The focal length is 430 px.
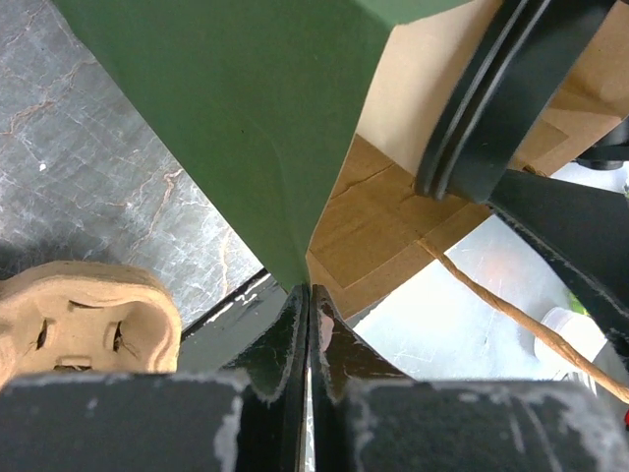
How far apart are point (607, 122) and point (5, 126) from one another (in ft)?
1.091

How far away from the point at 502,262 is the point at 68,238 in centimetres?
51.4

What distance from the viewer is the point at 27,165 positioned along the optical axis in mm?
270

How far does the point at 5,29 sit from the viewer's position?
0.250 m

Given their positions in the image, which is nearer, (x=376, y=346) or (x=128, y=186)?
(x=128, y=186)

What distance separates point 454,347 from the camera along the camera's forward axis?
0.560m

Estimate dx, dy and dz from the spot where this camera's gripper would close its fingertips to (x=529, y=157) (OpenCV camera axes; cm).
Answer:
(9.7, -5.4, 3.8)

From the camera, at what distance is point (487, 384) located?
0.033 m

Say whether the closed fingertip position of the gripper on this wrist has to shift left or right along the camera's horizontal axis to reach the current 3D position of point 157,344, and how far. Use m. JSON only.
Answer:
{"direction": "left", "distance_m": 0.098}

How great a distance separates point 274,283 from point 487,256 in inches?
12.31

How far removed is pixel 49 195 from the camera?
0.919 ft

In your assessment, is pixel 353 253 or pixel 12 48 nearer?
pixel 353 253

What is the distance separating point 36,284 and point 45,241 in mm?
75

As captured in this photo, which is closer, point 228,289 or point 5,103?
point 5,103

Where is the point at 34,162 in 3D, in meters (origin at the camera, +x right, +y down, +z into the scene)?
(-0.180, -0.047, 0.272)

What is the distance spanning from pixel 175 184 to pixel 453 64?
0.256 m

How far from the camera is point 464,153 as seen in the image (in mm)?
122

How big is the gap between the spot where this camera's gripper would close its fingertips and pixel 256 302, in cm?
24.2

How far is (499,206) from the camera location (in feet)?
0.531

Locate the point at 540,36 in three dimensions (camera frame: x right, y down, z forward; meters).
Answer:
(0.055, -0.048, 0.102)

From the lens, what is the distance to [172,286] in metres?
0.339

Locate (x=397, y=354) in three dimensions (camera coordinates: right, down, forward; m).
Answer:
(0.098, 0.139, 0.499)

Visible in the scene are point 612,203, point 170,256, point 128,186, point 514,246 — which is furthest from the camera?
point 514,246

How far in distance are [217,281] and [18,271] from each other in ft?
0.462

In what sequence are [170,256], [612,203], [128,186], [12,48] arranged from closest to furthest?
[612,203] → [12,48] → [128,186] → [170,256]

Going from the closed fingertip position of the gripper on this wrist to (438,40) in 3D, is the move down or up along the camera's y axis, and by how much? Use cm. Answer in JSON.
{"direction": "up", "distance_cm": 7.0}

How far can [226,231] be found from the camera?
1.163 feet
